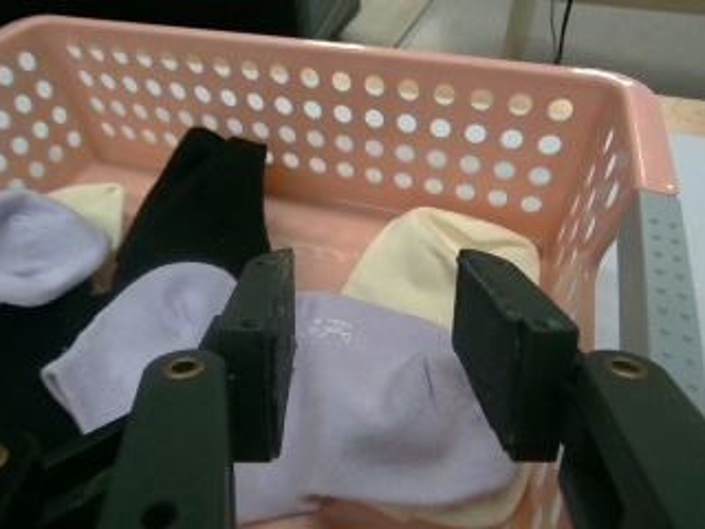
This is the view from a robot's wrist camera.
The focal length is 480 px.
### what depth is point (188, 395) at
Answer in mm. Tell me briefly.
Somewhere near 63 millimeters.

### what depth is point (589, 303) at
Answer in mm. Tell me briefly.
Somewhere near 152 millimeters.

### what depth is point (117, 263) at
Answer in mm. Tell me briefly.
Somewhere near 201 millimeters.

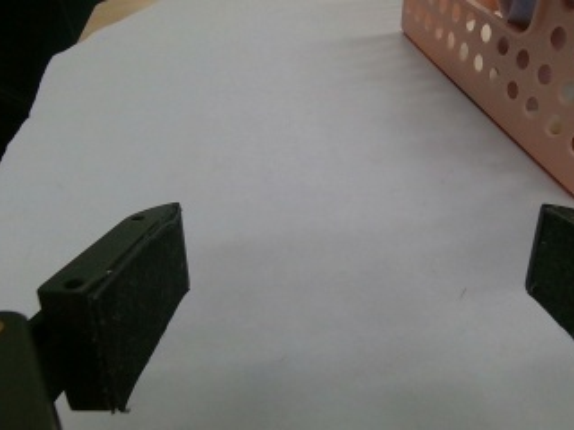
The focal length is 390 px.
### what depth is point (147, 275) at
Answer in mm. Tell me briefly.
Somewhere near 81 millimeters.

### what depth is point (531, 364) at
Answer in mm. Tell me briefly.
Somewhere near 122 millimeters.

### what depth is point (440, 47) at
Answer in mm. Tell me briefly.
Somewhere near 251 millimeters.

